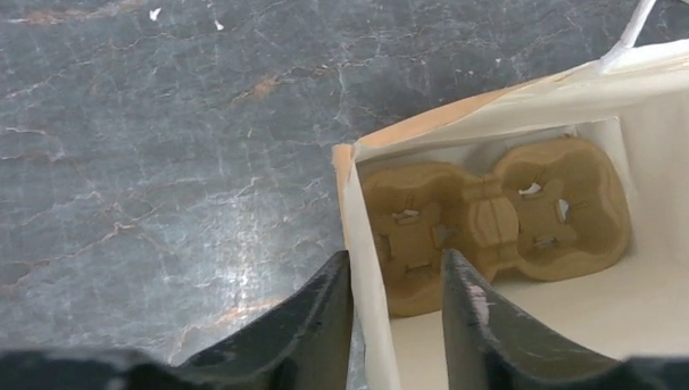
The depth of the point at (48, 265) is 0.389 metres.
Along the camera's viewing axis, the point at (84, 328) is 0.390 metres out.
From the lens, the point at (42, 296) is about 0.389 metres away.
